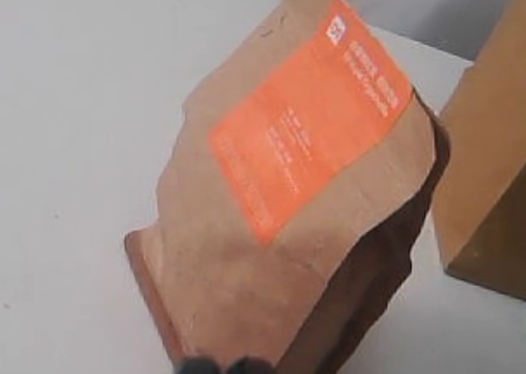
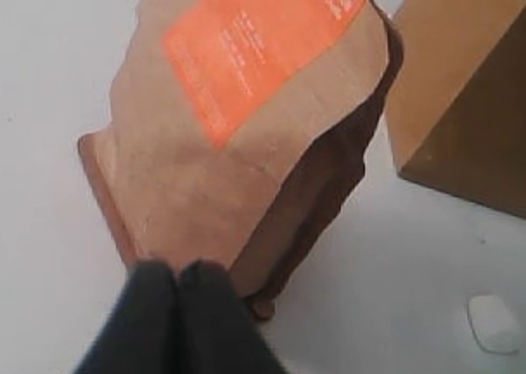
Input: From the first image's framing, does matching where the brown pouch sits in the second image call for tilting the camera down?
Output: Yes.
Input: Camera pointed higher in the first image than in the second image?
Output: Yes.
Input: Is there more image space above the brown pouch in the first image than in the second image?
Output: Yes.
